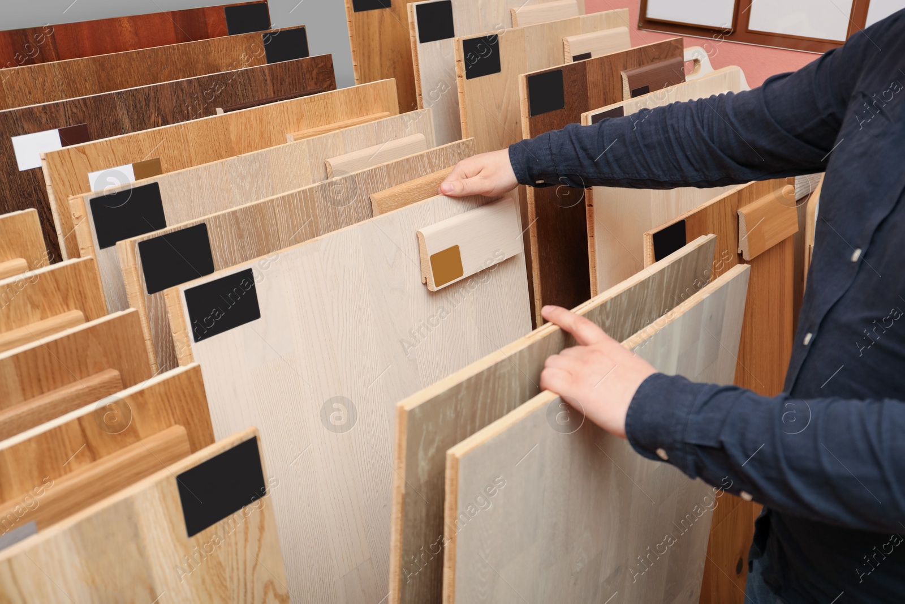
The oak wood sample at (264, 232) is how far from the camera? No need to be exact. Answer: 1.2 meters
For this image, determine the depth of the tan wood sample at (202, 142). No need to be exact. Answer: 1.4 meters
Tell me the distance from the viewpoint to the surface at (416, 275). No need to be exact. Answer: 1.3 meters
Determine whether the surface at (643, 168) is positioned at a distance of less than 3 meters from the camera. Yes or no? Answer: yes
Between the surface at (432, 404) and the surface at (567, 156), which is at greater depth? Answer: the surface at (567, 156)
